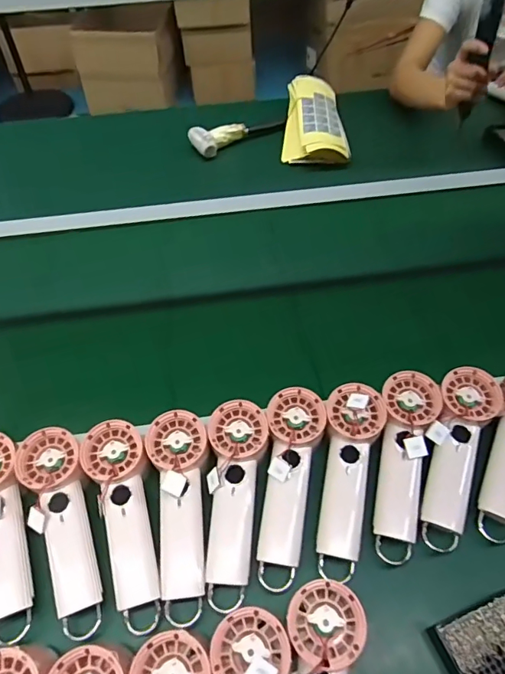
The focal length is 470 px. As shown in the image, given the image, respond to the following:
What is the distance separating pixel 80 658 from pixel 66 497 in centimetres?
14.6

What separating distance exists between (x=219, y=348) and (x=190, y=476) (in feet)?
1.080

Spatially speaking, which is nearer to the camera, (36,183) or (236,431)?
(236,431)

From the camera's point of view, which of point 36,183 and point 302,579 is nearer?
point 302,579

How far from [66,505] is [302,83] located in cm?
97.3

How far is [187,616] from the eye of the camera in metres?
0.446

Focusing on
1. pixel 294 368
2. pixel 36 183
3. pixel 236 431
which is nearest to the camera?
pixel 236 431

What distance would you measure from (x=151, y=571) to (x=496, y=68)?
1.295 metres

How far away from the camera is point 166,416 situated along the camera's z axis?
501 mm

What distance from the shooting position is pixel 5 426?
0.699 metres

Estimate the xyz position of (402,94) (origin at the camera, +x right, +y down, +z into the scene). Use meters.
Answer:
(0.331, -0.536, 1.037)

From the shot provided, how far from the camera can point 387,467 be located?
1.633 feet

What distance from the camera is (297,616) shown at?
39.0 centimetres

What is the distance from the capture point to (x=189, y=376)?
0.785 metres

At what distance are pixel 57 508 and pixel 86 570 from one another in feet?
0.220

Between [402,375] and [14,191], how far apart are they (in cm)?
134.1

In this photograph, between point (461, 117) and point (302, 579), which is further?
point (461, 117)

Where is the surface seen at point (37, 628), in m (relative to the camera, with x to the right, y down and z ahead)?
(-0.195, 0.264, 0.425)

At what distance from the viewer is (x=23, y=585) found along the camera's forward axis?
1.452 ft

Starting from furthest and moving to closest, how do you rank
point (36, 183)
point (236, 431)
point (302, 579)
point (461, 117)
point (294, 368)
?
point (36, 183) > point (461, 117) > point (294, 368) > point (236, 431) > point (302, 579)

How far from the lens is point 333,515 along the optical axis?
0.470 meters

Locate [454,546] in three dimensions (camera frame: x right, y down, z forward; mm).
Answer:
(200, 208, 465)

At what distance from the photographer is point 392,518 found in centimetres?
47.0
